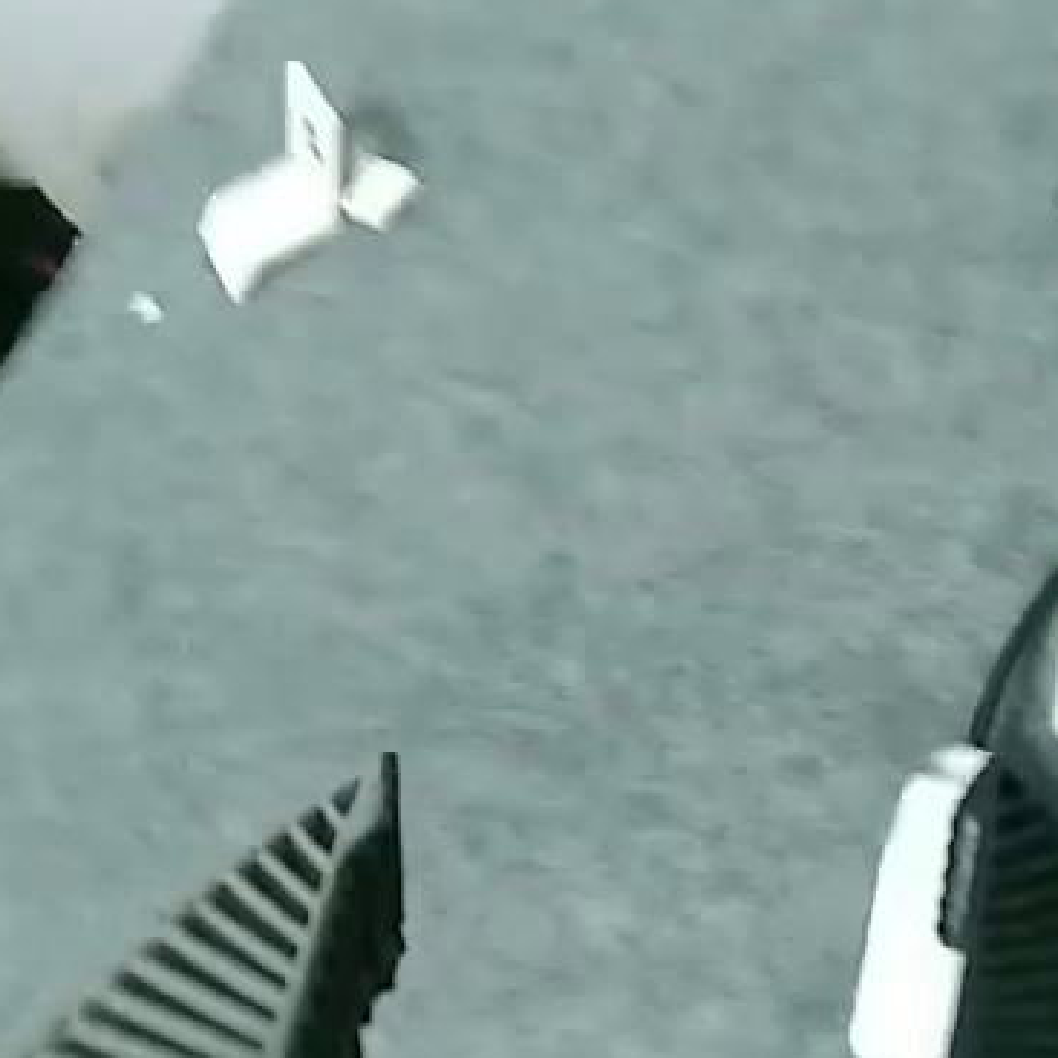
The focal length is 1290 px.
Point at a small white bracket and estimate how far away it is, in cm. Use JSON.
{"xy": [304, 185], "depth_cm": 38.4}
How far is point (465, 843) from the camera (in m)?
0.284
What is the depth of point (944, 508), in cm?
26.6
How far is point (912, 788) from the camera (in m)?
0.223
